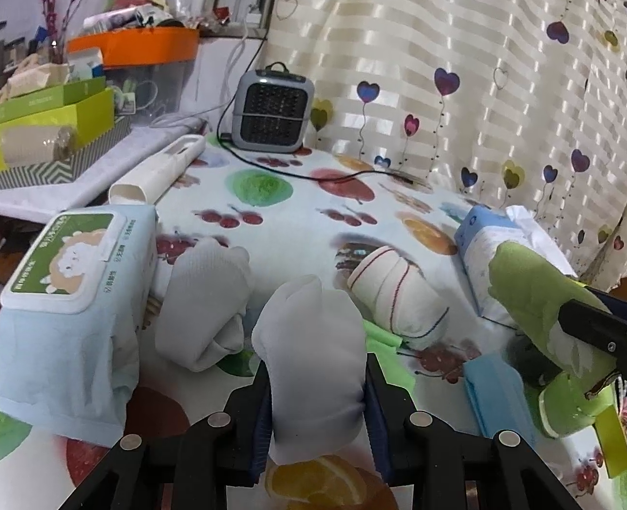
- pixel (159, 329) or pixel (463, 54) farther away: Pixel (463, 54).
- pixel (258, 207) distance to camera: 322 mm.
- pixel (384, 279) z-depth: 203 mm.
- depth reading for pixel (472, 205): 508 mm.
